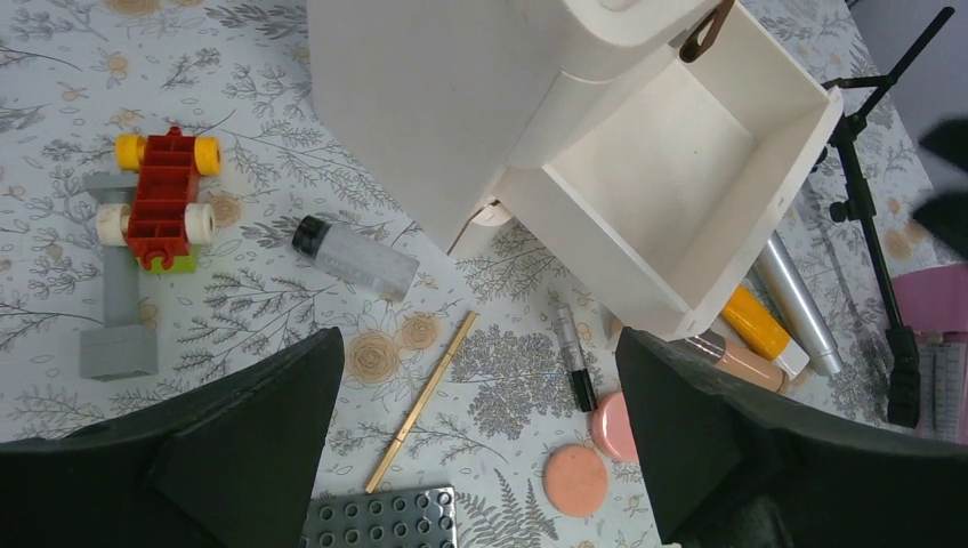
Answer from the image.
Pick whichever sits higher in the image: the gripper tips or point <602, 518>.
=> The gripper tips are higher in the image.
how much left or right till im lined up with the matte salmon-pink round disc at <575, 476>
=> My estimate is 7.2 cm right.
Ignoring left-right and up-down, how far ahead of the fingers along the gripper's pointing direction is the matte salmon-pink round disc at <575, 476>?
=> 4.5 cm ahead.
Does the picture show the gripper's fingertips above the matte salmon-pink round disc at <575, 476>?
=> Yes.
